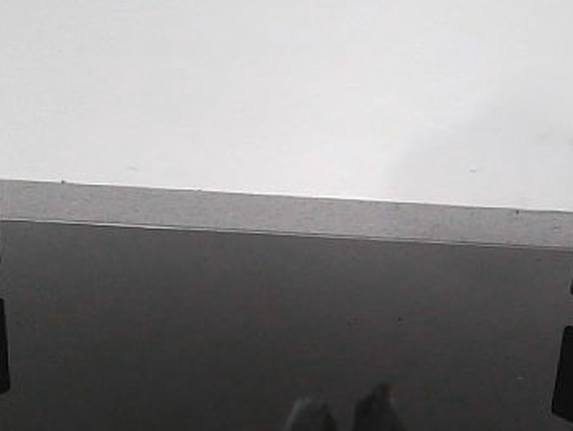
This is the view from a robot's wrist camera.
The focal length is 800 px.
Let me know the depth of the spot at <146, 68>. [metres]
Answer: about 0.543 m
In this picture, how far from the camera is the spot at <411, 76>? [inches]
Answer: about 21.1 in
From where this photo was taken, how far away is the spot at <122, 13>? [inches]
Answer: about 20.9 in
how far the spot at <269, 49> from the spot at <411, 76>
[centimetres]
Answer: about 9.7 cm
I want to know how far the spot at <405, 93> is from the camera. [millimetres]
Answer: about 541 mm
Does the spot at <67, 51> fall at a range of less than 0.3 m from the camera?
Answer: no
